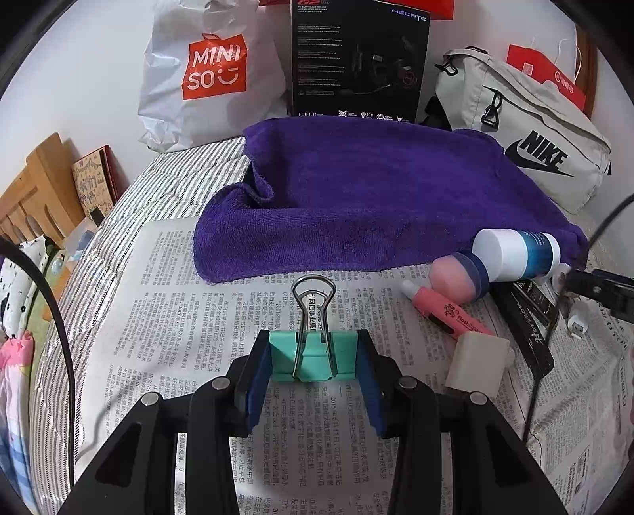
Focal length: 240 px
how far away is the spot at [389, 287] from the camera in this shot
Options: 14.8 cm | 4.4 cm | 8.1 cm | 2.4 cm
14.8 cm
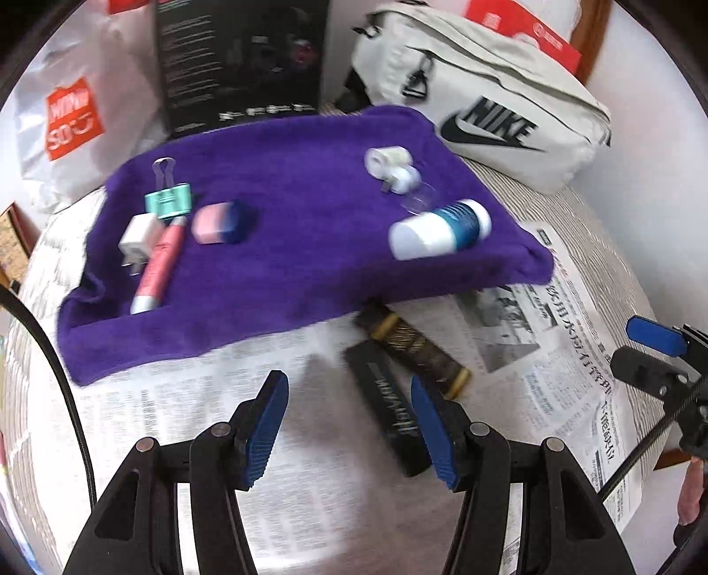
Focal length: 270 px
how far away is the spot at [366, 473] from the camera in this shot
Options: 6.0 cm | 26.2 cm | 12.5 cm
12.5 cm
